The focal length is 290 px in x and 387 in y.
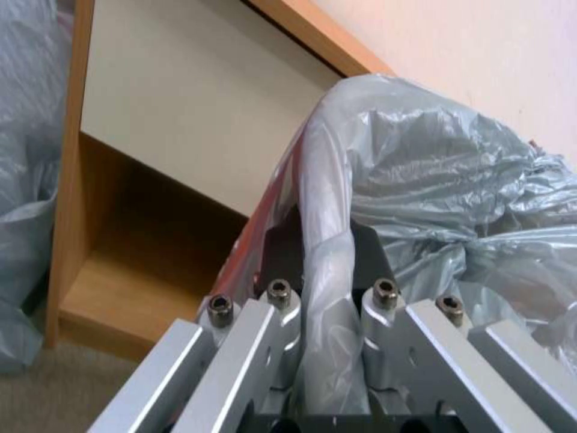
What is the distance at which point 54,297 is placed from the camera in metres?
0.358

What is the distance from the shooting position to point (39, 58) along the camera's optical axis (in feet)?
1.139

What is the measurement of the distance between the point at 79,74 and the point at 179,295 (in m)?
0.299

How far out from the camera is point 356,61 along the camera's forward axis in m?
0.239

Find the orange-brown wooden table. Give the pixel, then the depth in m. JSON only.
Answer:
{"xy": [70, 198], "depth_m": 0.303}

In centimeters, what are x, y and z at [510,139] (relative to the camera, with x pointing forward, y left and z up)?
(14.2, -10.9, 2.8)

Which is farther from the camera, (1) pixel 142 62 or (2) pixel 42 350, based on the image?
(2) pixel 42 350

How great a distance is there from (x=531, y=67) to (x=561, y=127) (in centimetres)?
16.8

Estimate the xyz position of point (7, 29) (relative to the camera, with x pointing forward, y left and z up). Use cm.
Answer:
(33.7, 32.9, 16.3)

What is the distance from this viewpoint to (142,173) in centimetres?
59.8

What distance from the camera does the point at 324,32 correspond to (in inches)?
9.33

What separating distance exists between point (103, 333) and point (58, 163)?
0.584 ft

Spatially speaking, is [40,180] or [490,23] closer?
[40,180]

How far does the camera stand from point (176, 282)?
0.488m

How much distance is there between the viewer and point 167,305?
45.4cm

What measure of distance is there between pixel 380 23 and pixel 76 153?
0.540 m

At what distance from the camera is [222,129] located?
0.896ft

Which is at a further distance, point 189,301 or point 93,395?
point 189,301
